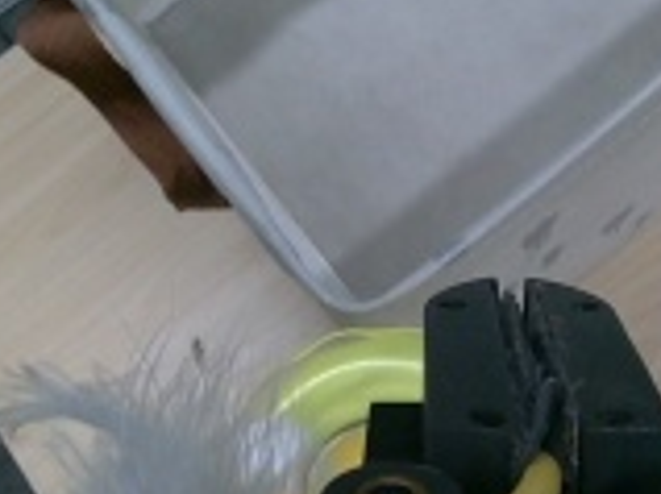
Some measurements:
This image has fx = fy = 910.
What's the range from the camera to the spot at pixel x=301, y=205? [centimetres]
Around 48.5 centimetres.

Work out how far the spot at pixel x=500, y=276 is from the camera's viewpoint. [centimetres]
32.6 centimetres, roughly.

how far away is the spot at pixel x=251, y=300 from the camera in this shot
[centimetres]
Close to 48.3 centimetres.

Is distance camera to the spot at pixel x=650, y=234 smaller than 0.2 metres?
no

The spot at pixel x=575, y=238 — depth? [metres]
It's roughly 0.357 metres from the lens.

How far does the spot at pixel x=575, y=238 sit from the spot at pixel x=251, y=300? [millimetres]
roughly 191 millimetres

